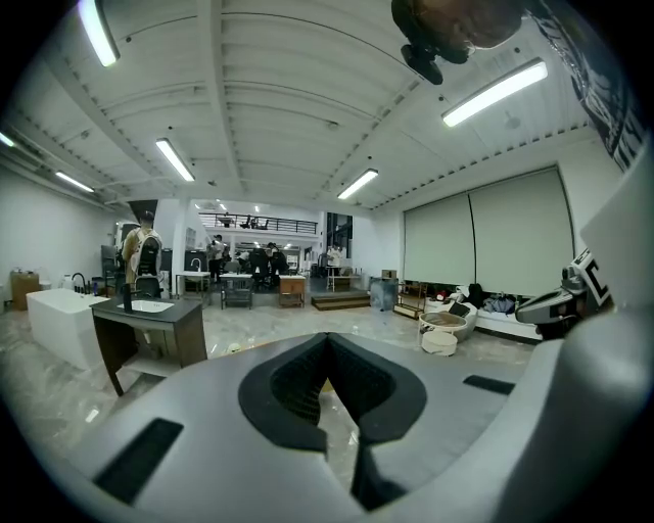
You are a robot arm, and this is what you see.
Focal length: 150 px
the surface at (224, 144) or the surface at (319, 310) farther away:
the surface at (319, 310)
the surface at (418, 142) / the surface at (449, 308) distance:
282 centimeters
the surface at (337, 272) observed depth:
503 centimeters
real distance the surface at (337, 272) to the surface at (460, 173):
415 centimeters
the surface at (445, 245) observed depth:
286 centimeters
